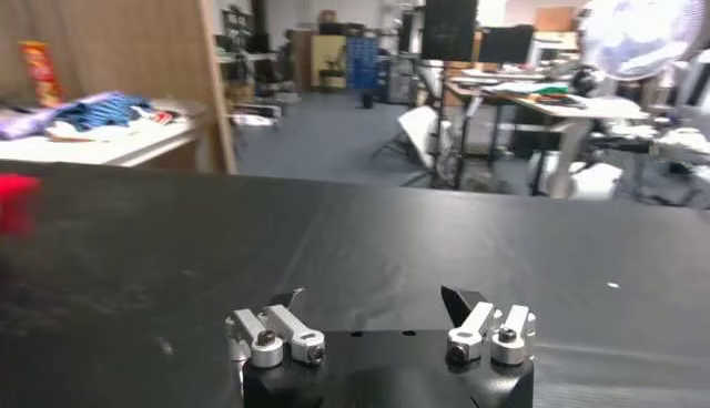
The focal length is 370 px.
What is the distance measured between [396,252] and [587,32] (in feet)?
8.368

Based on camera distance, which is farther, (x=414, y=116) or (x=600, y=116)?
(x=414, y=116)

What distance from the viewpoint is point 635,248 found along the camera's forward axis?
18.10 inches

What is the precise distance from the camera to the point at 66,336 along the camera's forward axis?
1.029 feet

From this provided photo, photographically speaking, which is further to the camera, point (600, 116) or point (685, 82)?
point (685, 82)

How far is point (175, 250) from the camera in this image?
0.443 metres

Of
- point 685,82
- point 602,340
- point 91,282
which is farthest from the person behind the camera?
point 685,82

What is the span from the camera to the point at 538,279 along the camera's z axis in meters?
0.399

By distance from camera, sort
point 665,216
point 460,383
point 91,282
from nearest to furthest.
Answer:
1. point 460,383
2. point 91,282
3. point 665,216

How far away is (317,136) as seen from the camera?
4091mm

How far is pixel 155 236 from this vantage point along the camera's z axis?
470mm

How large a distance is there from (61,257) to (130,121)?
2.208ft

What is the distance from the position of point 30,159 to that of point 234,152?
2.908 m

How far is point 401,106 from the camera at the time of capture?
19.268 feet

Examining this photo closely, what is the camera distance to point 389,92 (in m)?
6.065

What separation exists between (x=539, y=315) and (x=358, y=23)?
7.221 m

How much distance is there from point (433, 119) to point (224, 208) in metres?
3.101

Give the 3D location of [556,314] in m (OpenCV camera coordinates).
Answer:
(0.191, 0.100, 0.350)

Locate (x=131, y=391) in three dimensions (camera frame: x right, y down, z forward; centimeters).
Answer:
(-16.7, 13.4, 26.7)

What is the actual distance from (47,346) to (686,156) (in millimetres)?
1692

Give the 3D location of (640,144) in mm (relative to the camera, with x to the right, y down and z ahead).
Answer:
(996, -231, 1273)

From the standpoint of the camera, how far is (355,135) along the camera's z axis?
416.3 cm

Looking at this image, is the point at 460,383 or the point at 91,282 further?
the point at 91,282
